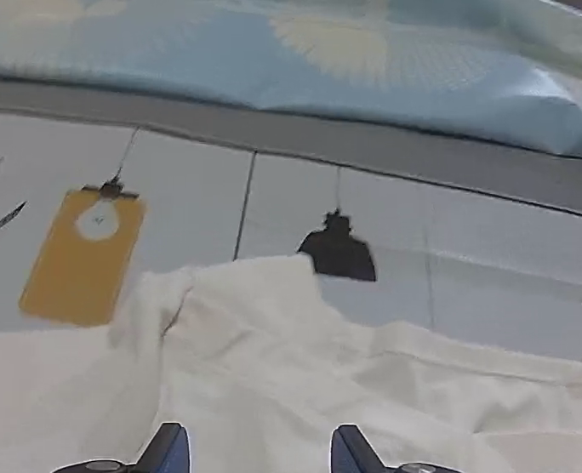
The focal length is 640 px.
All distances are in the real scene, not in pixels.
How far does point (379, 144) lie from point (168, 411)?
317 mm

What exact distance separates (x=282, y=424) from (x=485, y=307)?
181 mm

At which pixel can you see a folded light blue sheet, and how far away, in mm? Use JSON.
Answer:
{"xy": [282, 25], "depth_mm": 605}

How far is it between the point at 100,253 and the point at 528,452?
0.308 metres

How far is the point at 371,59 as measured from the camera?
23.64 inches

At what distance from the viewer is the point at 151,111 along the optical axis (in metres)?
0.535

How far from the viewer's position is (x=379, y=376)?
38.3 centimetres

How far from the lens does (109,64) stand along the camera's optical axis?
21.61 inches

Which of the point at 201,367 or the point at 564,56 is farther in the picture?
the point at 564,56

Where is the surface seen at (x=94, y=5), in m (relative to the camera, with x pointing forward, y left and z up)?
(0.596, 0.197, 0.239)

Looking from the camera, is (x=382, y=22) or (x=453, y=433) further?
(x=382, y=22)

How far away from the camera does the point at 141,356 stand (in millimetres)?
363

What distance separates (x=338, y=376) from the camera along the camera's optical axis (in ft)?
1.237

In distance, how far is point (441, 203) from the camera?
513mm

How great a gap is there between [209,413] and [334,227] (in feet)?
0.602

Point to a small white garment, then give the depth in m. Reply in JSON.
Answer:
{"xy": [282, 390], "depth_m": 0.363}

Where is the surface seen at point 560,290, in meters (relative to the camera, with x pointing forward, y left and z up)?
(0.465, -0.211, -0.039)

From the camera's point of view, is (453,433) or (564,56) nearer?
(453,433)

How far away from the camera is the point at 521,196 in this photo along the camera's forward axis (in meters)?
0.540
